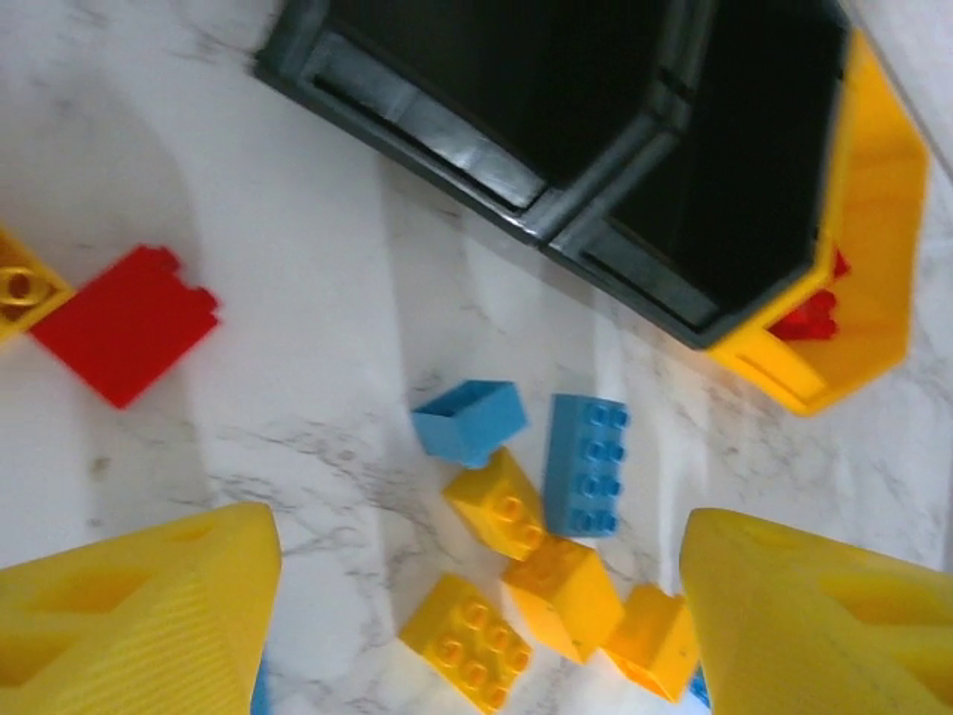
Wiping the photo from its right edge toward its left edge, which gets reached sooner, the smooth yellow block at (652, 647) or the red lego at (134, 321)?
the smooth yellow block

When listing objects in order starting from the image's left edge, does the red lego at (134, 321) come before or after the gripper?
before

Seen from in front of a backlit sign showing this photo, does the yellow studded plastic brick at (454, 632) appear to the right or left of the smooth yellow block at (652, 647)?
left

Towing the smooth yellow block at (652, 647) and the red lego at (134, 321) away from the lens together, is the smooth yellow block at (652, 647) the trailing one?
no

